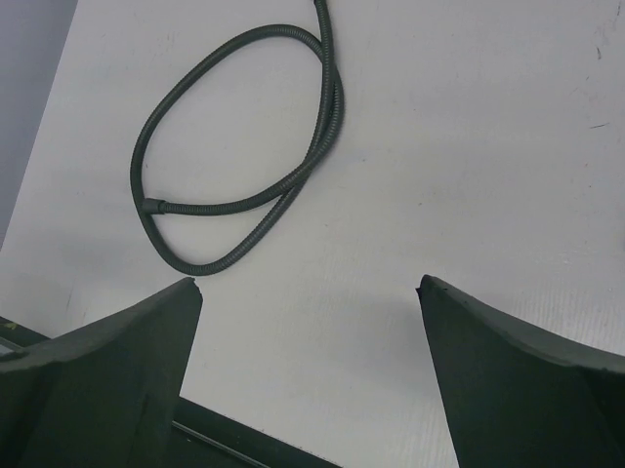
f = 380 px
Measure the straight-line distance from the hose seen at [327, 117] to the surface at [497, 85].

They're about 169 millimetres apart.

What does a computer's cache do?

It keeps recently or often used data close at hand so it can be accessed faster.

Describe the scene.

A dark, ribbed flexible hose lies in a loose loop on a pale, lightly scuffed surface. Two dark gripper fingers reach in from the lower left and lower right. A dark edge runs along the bottom left, and a grey area fills the upper left corner.

What's the distance from my viewpoint to the hose seen at [327, 117]?

Depth: 413 millimetres.

Camera distance of the surface at [111, 186]?

I'd estimate 556 millimetres.

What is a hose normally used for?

A hose is normally used to carry water, air or another fluid from one place to another.

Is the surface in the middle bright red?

No, it's whitish.

